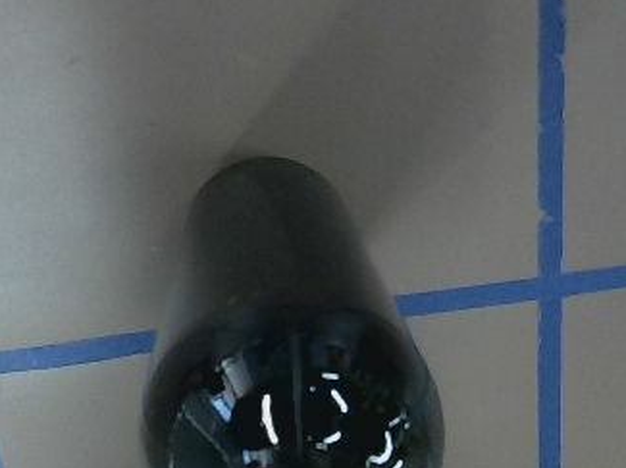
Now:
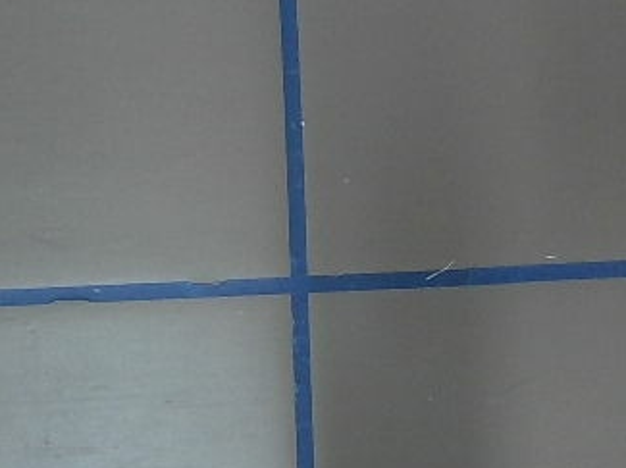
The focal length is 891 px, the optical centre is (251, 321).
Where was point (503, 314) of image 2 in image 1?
out of view
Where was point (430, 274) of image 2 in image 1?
out of view
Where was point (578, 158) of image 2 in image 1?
out of view
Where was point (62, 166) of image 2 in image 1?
out of view
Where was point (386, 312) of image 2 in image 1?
out of view
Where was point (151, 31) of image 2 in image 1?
out of view
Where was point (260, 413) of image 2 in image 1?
out of view
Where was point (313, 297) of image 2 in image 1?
out of view
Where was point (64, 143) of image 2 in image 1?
out of view
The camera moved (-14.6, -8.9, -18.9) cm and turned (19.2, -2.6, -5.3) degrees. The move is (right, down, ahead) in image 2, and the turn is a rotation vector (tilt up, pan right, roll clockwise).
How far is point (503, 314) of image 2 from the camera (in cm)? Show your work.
Same point in image 1: out of view, so can't triangulate
Depth ~ 51.7 cm
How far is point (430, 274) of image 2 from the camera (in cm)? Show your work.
Same point in image 1: out of view, so can't triangulate
Depth ~ 51.6 cm
